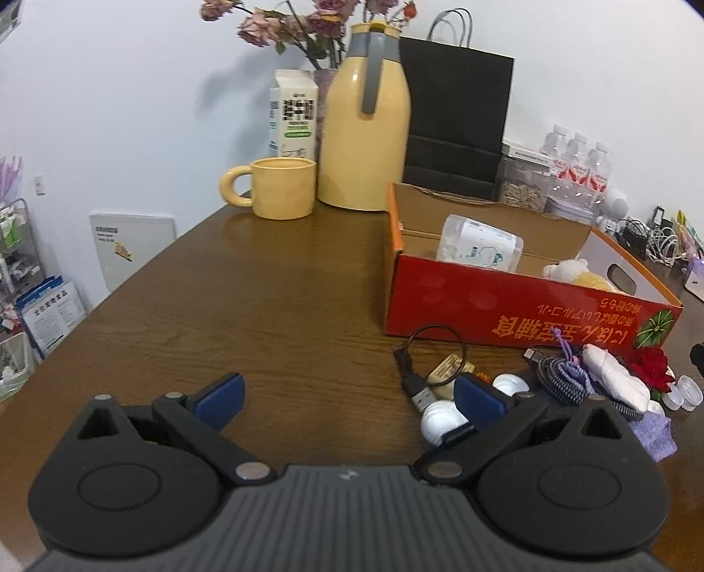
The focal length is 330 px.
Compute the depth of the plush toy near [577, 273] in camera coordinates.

about 284 mm

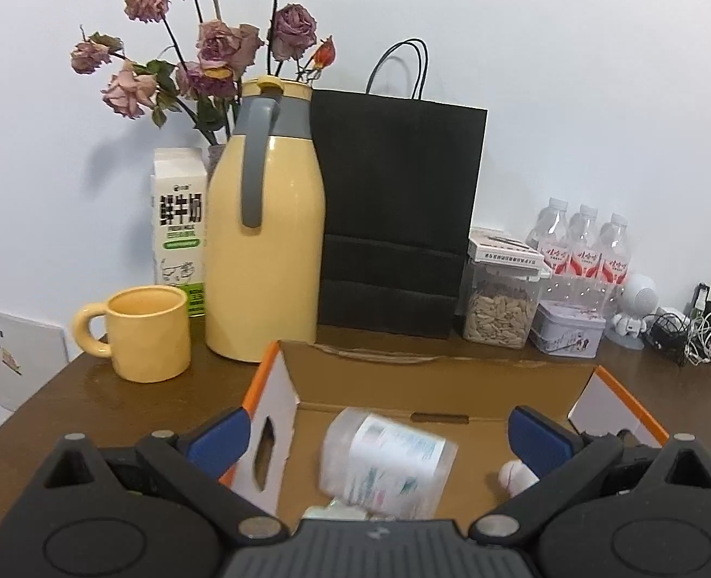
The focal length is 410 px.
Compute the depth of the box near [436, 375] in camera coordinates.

about 365 mm

